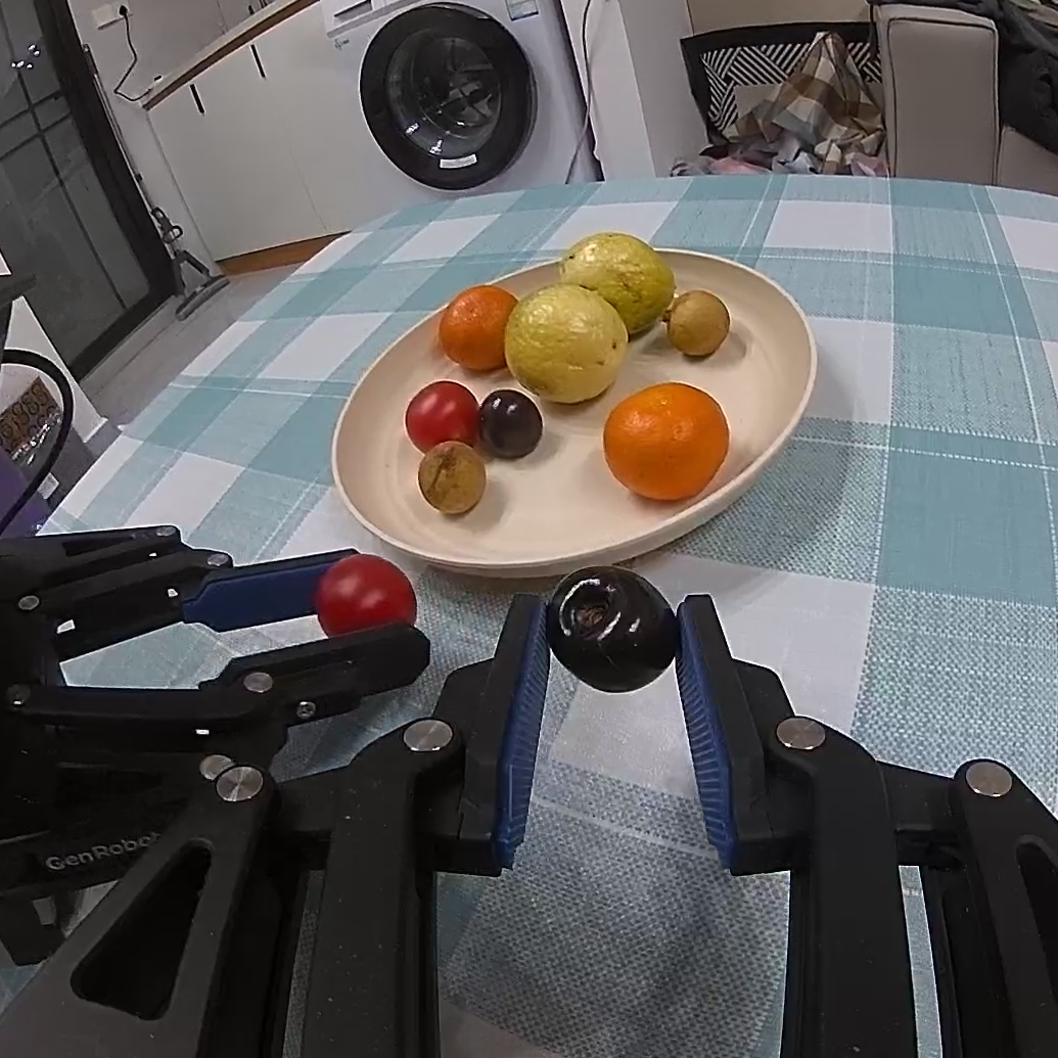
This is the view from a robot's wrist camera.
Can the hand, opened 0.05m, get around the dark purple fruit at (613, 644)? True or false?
true
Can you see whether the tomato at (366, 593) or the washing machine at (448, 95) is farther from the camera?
The washing machine is the farther one.
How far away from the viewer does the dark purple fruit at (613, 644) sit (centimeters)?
It's 11.7cm away.
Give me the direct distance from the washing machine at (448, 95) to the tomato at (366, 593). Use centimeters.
My estimate is 166.7cm.
